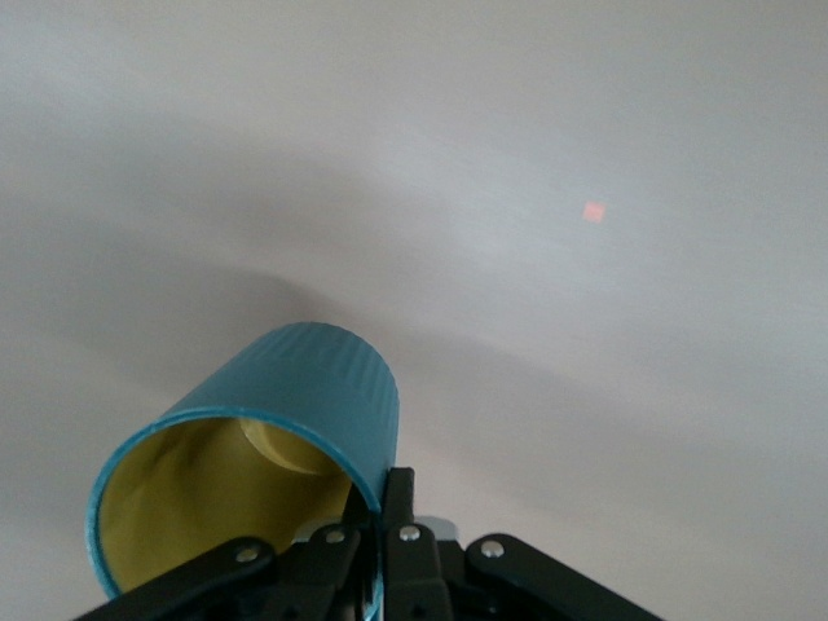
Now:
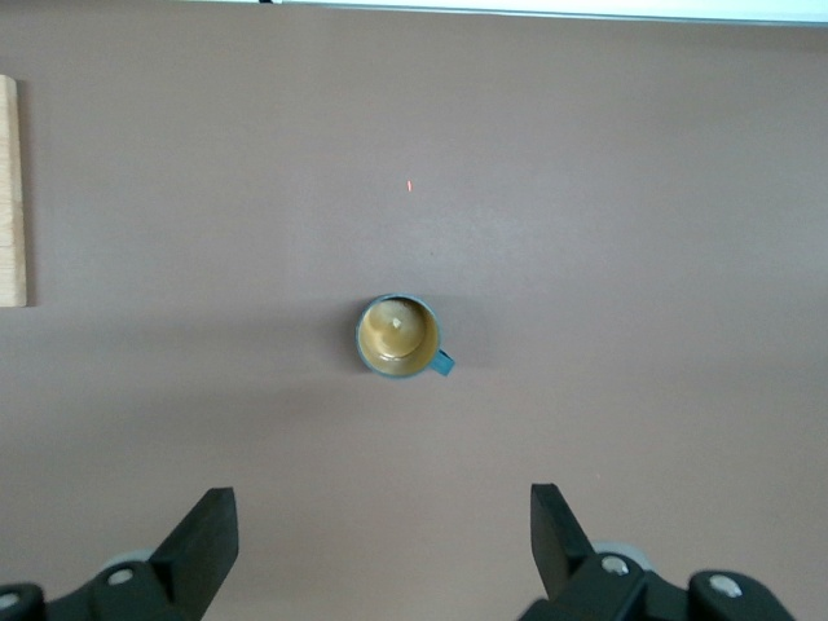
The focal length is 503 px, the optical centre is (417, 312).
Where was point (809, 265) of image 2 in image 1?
out of view
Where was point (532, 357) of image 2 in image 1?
[663, 550]
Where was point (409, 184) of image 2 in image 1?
[595, 211]
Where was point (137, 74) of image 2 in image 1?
out of view
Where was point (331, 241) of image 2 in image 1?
[423, 258]
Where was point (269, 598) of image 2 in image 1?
out of view
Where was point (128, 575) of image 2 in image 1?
on the gripper
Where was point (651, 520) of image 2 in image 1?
out of view
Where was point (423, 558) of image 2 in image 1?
out of view
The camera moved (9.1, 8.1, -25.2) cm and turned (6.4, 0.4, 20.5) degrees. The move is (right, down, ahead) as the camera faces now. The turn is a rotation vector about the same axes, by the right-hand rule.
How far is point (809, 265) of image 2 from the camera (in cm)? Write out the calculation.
Match in image 1: out of view, so can't triangulate
Estimated depth ≈ 60.4 cm
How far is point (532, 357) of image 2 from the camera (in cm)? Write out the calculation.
Match in image 1: (663, 550)
Lens distortion: small
With the camera's turn undone = (663, 550) rotated by (-6.4, -0.4, -20.5) degrees = (752, 512)
Parallax in x = 752 - 532 = 220 px
Pixels from centre = 752 - 417 = 335 px
Depth = (focal length × move right - pixels from centre × move ahead) / parallax = (503 × 9.1 - 335 × (-25.2)) / 220 = (4577.3 - (-8442)) / 220 = 13019.3 / 220 = 59.2 cm
